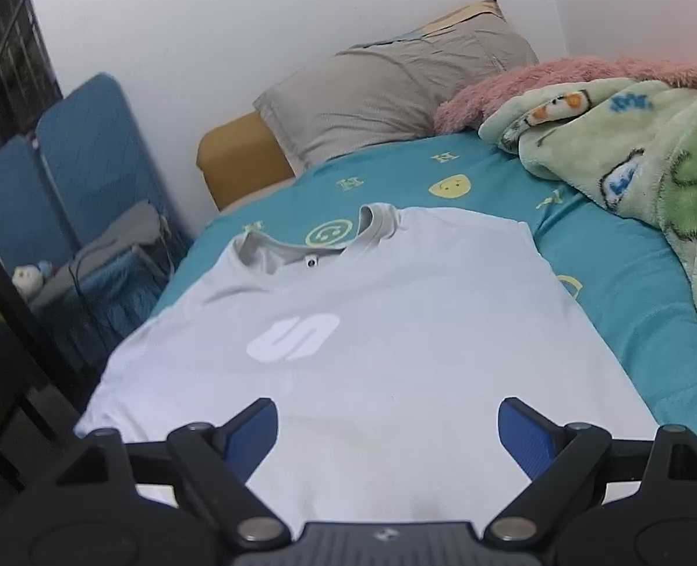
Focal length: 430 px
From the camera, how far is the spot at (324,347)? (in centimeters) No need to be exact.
39

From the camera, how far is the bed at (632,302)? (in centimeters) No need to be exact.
32

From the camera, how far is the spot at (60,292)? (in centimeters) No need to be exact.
95

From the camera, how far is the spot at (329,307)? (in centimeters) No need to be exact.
44

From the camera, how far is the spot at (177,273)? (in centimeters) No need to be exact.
78

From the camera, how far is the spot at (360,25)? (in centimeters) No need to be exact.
98

